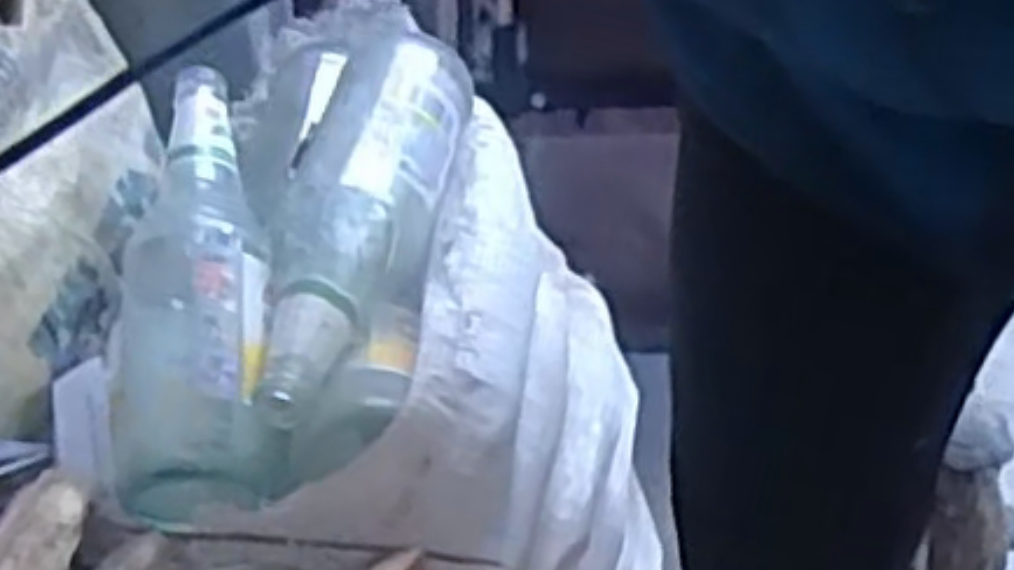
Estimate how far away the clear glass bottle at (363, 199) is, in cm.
68.9
